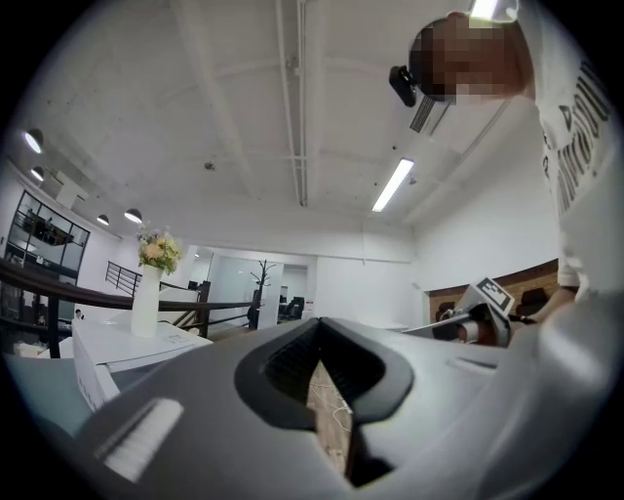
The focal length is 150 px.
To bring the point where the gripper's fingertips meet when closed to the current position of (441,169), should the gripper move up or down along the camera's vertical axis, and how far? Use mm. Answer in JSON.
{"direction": "up", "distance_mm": 1393}

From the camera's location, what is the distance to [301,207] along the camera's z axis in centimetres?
361.5

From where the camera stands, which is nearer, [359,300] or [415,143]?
[415,143]

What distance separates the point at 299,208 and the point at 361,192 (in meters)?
1.521

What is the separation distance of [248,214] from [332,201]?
214.2 cm

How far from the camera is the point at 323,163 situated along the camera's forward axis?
2.483 metres

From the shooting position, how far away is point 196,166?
8.085 ft

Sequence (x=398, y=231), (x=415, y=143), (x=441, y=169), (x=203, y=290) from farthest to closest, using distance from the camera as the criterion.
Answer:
(x=398, y=231) → (x=203, y=290) → (x=441, y=169) → (x=415, y=143)

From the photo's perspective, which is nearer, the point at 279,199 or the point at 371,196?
the point at 371,196

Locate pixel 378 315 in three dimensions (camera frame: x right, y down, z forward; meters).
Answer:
(1.481, 1.578, 3.088)

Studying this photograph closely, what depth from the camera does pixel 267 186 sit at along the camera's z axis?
3260mm

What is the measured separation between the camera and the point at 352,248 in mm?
3435

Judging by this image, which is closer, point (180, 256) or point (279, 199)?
point (180, 256)

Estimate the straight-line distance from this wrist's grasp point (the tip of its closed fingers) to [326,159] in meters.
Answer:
2.793

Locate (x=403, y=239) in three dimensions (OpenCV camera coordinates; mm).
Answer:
(2348, -223, 3580)

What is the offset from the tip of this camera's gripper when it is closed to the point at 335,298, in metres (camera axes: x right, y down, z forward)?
(0.460, 1.076, 3.076)

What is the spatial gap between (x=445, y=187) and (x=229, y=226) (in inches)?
189.17

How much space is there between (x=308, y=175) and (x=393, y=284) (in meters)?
3.123

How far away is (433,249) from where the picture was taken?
2839mm

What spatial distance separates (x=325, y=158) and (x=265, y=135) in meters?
1.097

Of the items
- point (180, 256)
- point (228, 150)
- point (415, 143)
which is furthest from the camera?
point (228, 150)

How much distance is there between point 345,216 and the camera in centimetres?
364.2

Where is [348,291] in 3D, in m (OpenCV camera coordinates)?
(0.763, 0.990, 3.231)

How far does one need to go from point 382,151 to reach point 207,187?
4021mm

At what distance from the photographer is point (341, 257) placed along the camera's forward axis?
336.3 centimetres

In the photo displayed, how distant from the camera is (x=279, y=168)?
2732mm

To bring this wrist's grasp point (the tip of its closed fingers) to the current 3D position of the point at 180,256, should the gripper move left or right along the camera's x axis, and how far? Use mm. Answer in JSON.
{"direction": "left", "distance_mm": 506}
